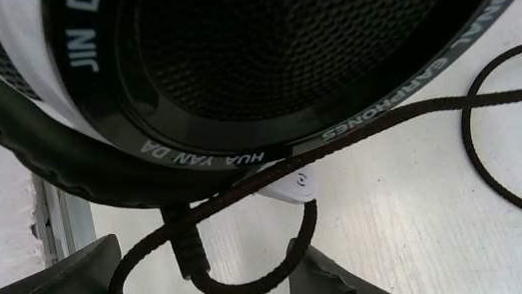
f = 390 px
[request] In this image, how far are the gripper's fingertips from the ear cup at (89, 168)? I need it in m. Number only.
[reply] 0.071
